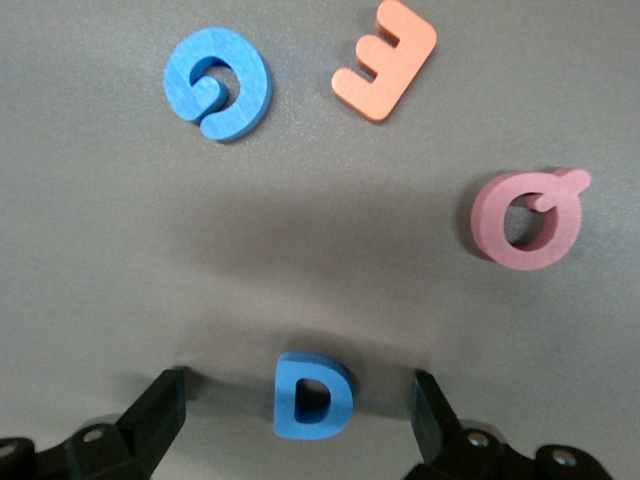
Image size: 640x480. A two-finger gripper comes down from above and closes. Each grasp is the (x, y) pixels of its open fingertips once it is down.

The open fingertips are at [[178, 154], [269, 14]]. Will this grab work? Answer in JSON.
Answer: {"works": true}

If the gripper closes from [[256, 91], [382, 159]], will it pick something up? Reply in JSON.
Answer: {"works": false, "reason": "finger_hits_object"}

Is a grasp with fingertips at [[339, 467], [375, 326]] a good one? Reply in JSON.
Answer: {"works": false, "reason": "slips"}

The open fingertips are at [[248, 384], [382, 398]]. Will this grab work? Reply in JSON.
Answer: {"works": true}

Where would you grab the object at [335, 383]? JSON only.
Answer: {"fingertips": [[247, 384], [383, 400]]}

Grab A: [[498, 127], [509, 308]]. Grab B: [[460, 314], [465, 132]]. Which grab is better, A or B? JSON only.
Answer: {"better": "A", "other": "slips"}

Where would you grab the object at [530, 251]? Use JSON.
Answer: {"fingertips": [[496, 295], [554, 127]]}

